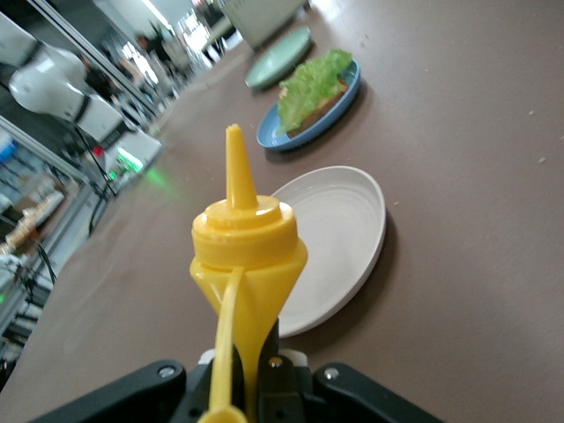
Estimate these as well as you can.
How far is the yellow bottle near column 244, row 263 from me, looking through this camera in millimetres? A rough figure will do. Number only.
117
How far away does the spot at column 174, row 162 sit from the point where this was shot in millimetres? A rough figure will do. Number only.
905
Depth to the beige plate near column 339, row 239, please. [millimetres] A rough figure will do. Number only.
333
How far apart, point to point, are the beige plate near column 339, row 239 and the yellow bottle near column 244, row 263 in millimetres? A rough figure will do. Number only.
226
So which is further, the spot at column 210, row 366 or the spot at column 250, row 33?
spot at column 250, row 33
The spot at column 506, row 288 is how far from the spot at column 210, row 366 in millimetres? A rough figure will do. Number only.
196
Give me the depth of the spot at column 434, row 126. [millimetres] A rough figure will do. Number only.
357
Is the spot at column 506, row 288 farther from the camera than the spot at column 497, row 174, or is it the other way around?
spot at column 497, row 174
